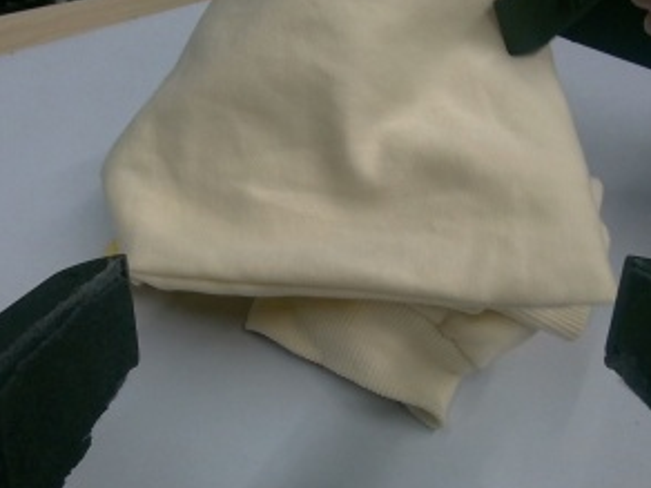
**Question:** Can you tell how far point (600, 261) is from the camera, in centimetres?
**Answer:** 13.6

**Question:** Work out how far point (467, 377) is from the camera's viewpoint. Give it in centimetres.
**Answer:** 18.3

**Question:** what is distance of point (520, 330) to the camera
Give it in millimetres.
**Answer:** 166

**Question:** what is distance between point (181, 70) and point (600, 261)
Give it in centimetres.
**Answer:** 14.8

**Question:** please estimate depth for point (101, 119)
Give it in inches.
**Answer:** 10.2

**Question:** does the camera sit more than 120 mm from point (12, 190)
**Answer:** Yes.

